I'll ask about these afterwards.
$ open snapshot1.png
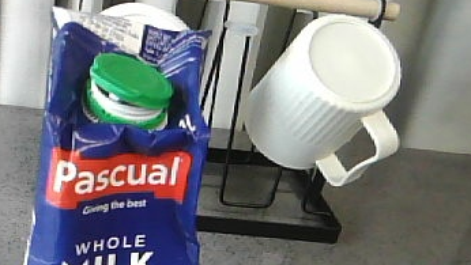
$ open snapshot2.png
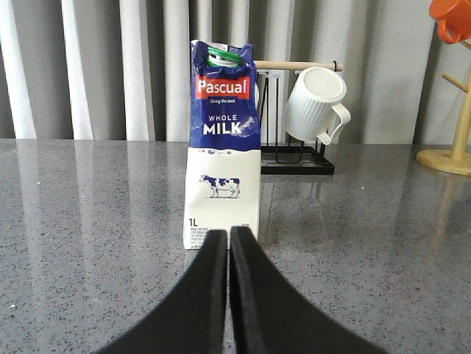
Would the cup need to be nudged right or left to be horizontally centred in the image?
Left
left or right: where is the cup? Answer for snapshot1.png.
Right
